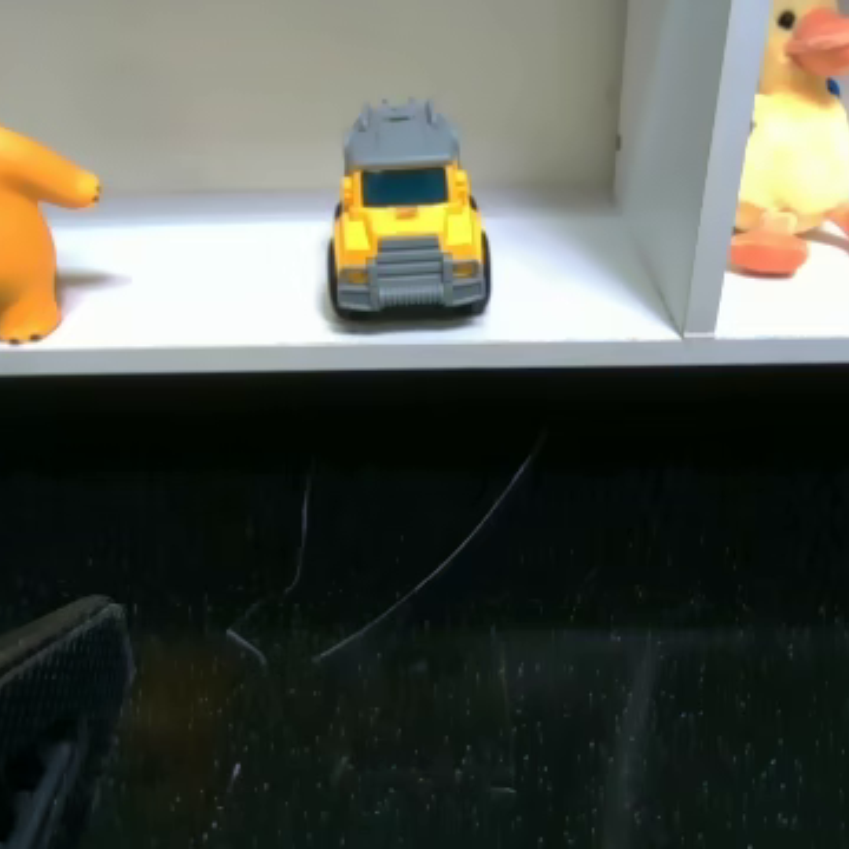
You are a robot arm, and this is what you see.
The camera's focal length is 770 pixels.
Is the yellow truck to the left or right of the yellow plush duck in the image?
Answer:
left
Would a 3 cm gap between the fingers be too small for the yellow truck?
Answer:
yes
